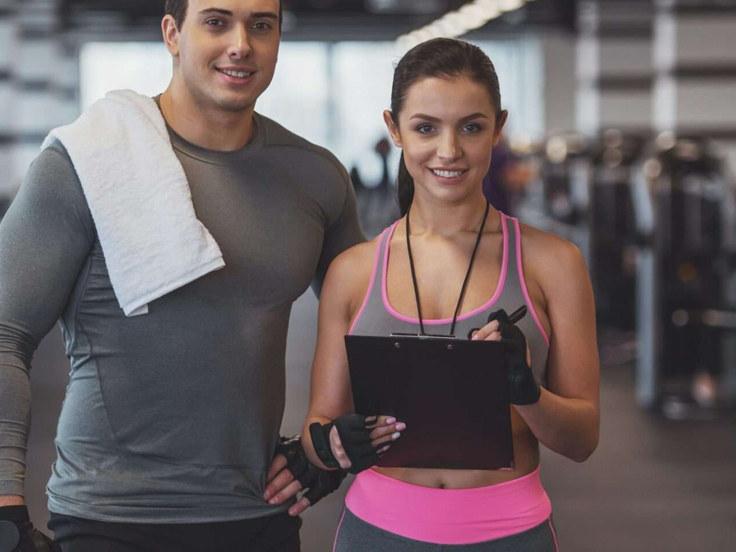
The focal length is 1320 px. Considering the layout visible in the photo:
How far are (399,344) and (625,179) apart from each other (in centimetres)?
847

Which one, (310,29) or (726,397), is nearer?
(726,397)

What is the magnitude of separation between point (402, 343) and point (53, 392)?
666 cm

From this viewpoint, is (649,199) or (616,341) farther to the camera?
(616,341)

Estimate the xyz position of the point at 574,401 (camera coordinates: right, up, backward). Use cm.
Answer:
(29, -18, -188)

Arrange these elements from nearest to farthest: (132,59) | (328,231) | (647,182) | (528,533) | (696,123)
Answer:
(528,533) → (328,231) → (647,182) → (696,123) → (132,59)

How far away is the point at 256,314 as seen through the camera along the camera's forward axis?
6.64 ft

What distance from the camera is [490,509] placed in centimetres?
186

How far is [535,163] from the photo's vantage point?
14.8 meters

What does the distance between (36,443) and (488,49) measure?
2162cm

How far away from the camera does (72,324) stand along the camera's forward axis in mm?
1992

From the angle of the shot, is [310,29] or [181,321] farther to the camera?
[310,29]

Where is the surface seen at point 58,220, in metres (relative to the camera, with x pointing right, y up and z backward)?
(-0.46, 0.08, -1.92)

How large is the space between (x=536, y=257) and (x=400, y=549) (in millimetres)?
458

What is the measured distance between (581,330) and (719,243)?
6.55 meters

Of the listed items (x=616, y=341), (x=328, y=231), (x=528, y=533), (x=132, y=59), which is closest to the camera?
(x=528, y=533)

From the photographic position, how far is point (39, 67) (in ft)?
66.5

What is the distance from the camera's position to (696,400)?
7.90 meters

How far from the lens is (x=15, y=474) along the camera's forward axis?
187 centimetres

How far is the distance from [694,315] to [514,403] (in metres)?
6.62

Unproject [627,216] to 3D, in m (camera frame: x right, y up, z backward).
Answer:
(1.94, 0.44, -10.01)

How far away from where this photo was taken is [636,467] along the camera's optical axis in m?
6.31

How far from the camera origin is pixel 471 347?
172 cm
